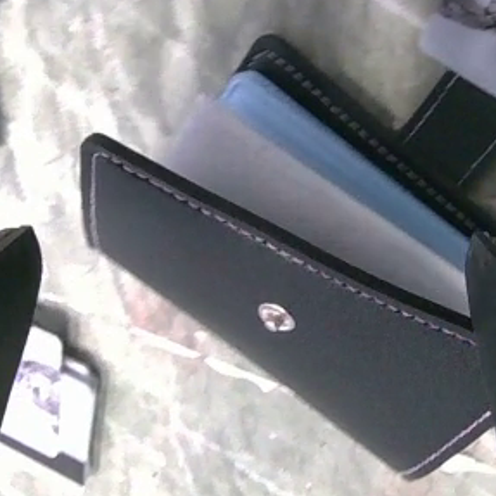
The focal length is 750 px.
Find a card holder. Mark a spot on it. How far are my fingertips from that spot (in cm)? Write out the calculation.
Where the fingertips would meet: at (250, 246), depth ≈ 14.9 cm
Card holder: at (362, 344), depth ≈ 16.7 cm
Forward = object depth − fingertip depth = 16.7 − 14.9 = 1.8 cm
Right of the fingertips ≈ 2.4 cm
Down from the fingertips ≈ 2.4 cm
Distance = √(forward² + right² + down²) = √(1.8² + 2.4² + 2.4²) = 3.8 cm
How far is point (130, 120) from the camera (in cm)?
21.2
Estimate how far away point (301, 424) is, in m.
0.228
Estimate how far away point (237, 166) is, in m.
0.176
